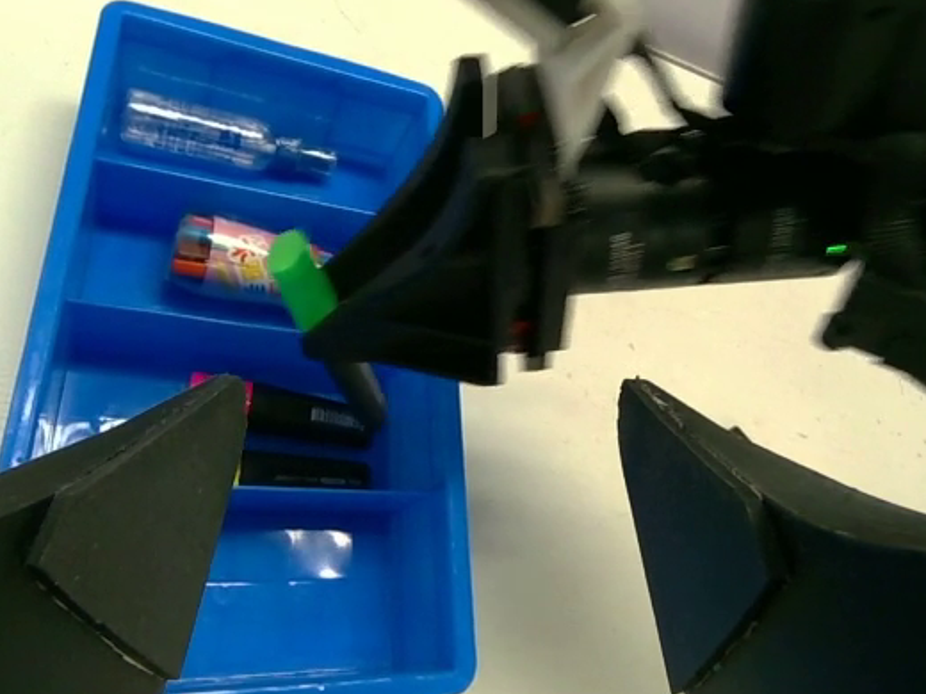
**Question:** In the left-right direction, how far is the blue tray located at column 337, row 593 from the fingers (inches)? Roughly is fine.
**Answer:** left by 2

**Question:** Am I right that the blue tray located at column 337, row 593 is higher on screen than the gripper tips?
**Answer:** no

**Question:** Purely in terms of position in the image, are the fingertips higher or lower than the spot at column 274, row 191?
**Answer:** lower

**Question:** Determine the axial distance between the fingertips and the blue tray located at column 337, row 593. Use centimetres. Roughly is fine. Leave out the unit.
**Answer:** 4

